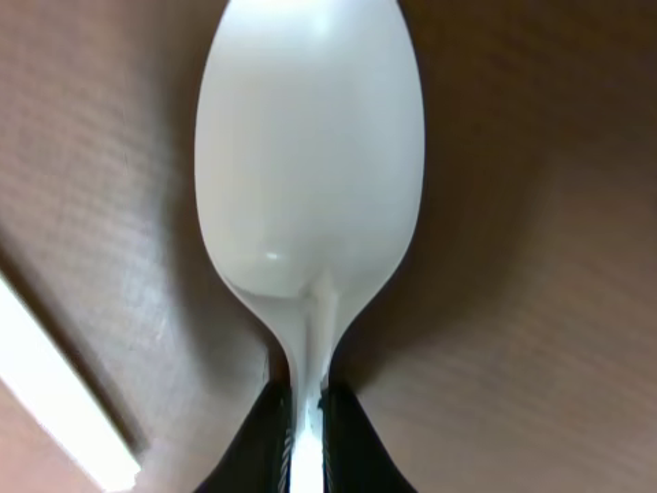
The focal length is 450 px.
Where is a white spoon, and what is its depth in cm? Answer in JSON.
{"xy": [308, 132], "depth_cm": 7.1}
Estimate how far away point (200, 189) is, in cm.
7.5
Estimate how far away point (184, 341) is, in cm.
9.3
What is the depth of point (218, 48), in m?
0.066
